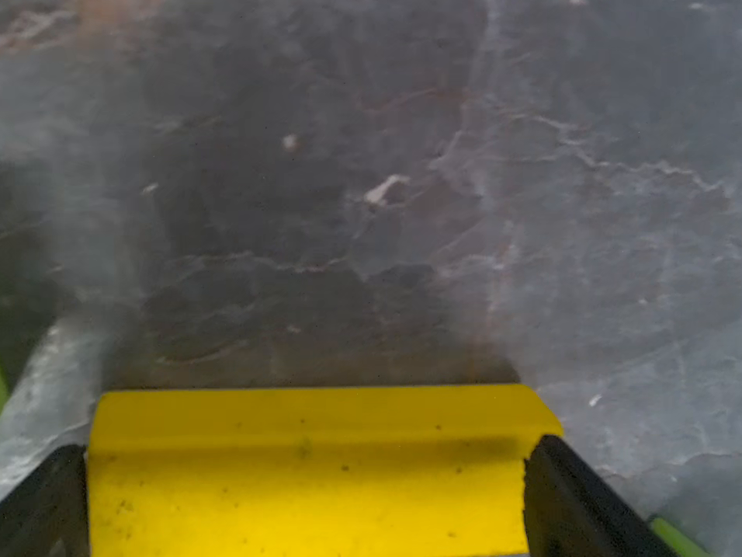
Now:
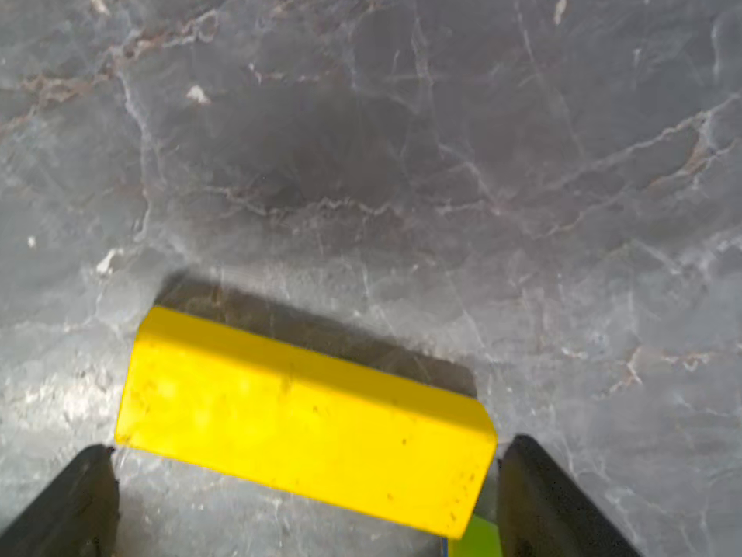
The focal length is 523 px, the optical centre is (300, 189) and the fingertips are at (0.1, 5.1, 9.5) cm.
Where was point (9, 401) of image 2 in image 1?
[187, 355]
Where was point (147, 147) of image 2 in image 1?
[487, 45]
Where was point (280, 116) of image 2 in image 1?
[654, 47]
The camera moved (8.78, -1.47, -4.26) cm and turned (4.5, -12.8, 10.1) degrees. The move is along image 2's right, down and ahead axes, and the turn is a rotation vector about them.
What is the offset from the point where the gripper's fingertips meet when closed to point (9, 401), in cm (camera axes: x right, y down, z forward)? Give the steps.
In image 1: (187, 355)
Lens distortion: small
Without the rotation = (187, 355) rotated by (-4.5, 12.8, -10.1) degrees = (338, 406)
Shift in x = 338 - 9 = 329 px
Pixels from centre = 338 - 300 = 38 px
Depth = (focal length × move right - pixels from centre × move ahead) / shift = (523 × 8.78 - 38 × (-4.26)) / 329 = (4591.94 - (-161.88)) / 329 = 4753.82 / 329 = 14.4 cm
Right of the camera ≈ -8.0 cm
Down from the camera ≈ 5.4 cm
Offset = (right, down, depth) - fingertips = (-8.0, 5.4, 14.4) - (0.1, 5.1, 9.5) = (-8.1, 0.3, 4.9) cm
If I closed now, would that point be between the fingertips? no
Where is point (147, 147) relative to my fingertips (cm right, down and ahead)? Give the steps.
In image 1: (487, 45)
Lens distortion: small
Without the rotation = (487, 45) rotated by (-4.5, 12.8, -10.1) degrees = (597, 32)
Shift in x = 597 - 147 = 450 px
Pixels from centre = 597 - 300 = 297 px
Depth = (focal length × move right - pixels from centre × move ahead) / shift = (523 × 8.78 - 297 × (-4.26)) / 450 = (4591.94 - (-1265.22)) / 450 = 5857.16 / 450 = 13.0 cm
Right of the camera = (x - centre x) × depth / focal length = (147 - 300) × 13.0 / 523 = -3.8 cm
Down from the camera = (y - centre y) × depth / focal length = (147 - 189) × 13.0 / 523 = -1.0 cm
Offset = (right, down, depth) - fingertips = (-3.8, -1.0, 13.0) - (0.1, 5.1, 9.5) = (-3.9, -6.1, 3.5) cm
If I closed now, would that point be between the fingertips? no
